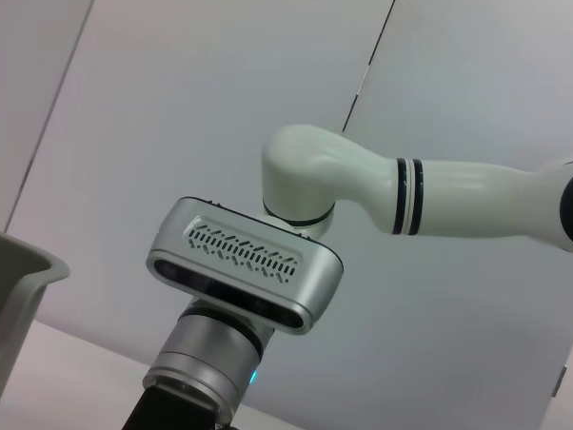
Using depth, how far is the spot at pixel (518, 51) from the spot at pixel (99, 166) (cm)?
Answer:
58.1 centimetres
Depth reading at the spot at pixel (123, 132) (cm)?
Answer:
78.8 centimetres
I need to know: is the spot at pixel (44, 219) over 200 centimetres from the camera?
Answer:
no
What's the camera's distance to the spot at pixel (98, 121) (cm)?
Answer:
78.7 centimetres
Say the depth of the spot at pixel (518, 51). (in cm)
Answer:
78.6 centimetres
what is distance of the spot at pixel (99, 166) to the camera
(in cm)
Answer:
78.8 centimetres
distance camera the spot at pixel (69, 165)
(in cm)
Answer:
78.7 centimetres
